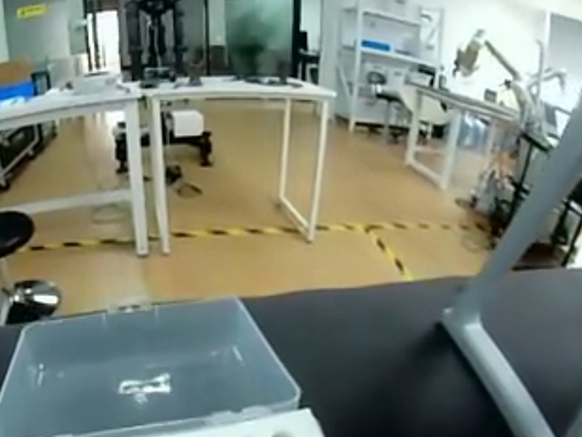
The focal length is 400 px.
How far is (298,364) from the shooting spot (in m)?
0.246

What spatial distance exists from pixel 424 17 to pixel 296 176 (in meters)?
3.153

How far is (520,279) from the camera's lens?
1.337 feet

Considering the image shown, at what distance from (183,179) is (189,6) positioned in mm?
3590

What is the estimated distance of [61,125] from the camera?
13.185 ft

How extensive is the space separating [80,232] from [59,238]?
4.46 inches

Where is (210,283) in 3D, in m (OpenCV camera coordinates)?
(-0.327, 0.263, 1.584)

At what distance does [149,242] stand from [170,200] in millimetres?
494

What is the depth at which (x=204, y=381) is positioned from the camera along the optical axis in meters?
0.210

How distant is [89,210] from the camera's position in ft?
6.850

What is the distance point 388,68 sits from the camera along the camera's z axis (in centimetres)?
446.5

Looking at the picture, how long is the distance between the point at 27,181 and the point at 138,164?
1573 mm

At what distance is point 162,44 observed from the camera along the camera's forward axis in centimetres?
264.3

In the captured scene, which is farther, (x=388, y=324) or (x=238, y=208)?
(x=238, y=208)

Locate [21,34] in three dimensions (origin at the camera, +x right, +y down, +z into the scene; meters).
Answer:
(-3.293, -2.797, 4.163)

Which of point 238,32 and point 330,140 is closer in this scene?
point 330,140

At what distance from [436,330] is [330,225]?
190.4 cm

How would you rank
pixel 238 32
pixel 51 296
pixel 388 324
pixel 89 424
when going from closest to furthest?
pixel 89 424 → pixel 388 324 → pixel 51 296 → pixel 238 32

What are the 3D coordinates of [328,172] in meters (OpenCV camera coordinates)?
(0.290, -0.351, 3.012)

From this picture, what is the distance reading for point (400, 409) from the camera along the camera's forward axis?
22.4 cm

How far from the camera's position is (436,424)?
8.56 inches

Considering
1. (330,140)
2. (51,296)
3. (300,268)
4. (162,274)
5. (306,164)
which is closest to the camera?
(51,296)

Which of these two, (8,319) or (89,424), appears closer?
(89,424)
